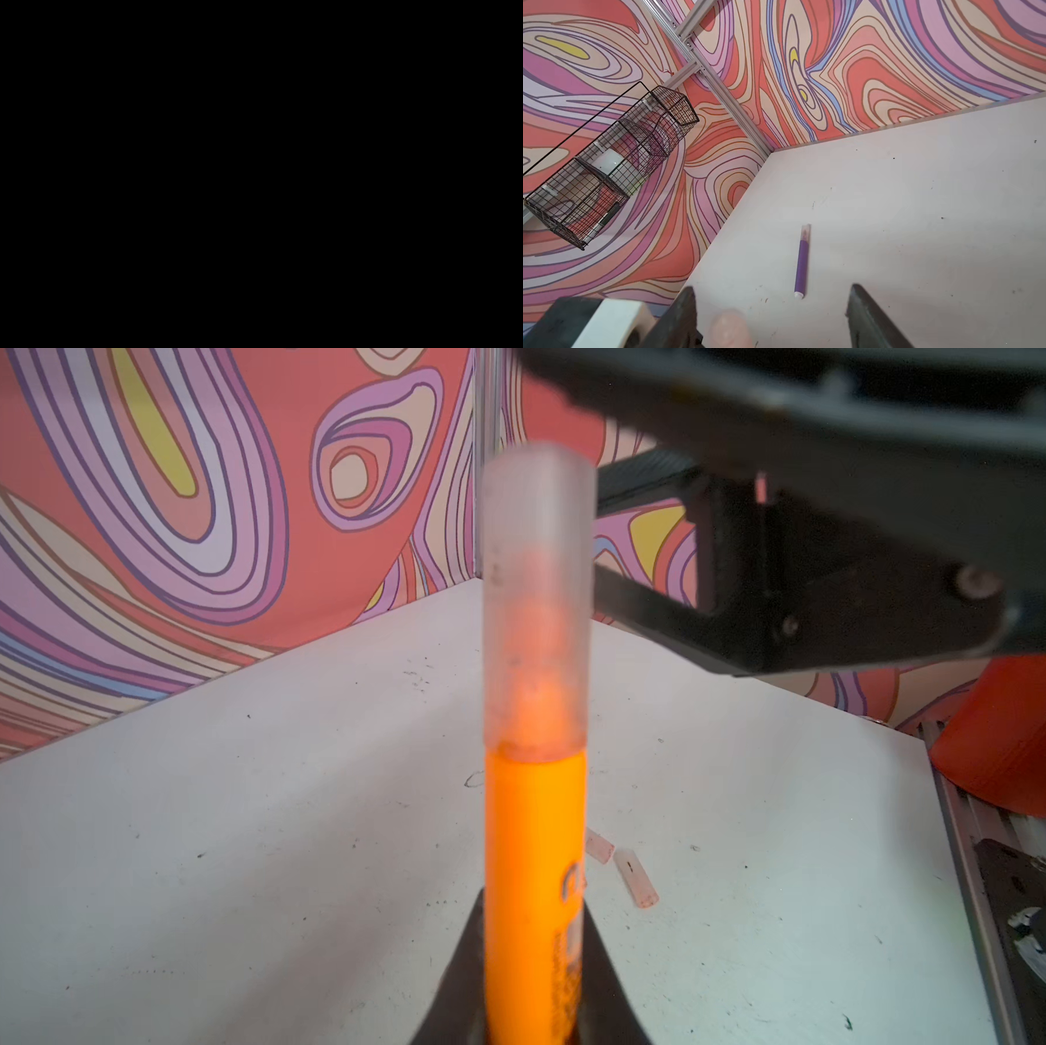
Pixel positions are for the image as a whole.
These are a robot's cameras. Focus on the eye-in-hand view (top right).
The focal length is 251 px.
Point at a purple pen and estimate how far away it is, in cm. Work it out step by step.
Position in the image: (801, 261)
Endpoints: (799, 298), (806, 225)
Apparent size = √((806 - 799)² + (298 - 225)²) = 73 px
True size ≈ 13.4 cm
Depth = focal length × true size / apparent size = 251 × 13.4 / 73 = 46.1 cm
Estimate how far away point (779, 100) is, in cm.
76.3
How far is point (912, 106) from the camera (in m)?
0.545
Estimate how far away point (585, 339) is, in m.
0.106
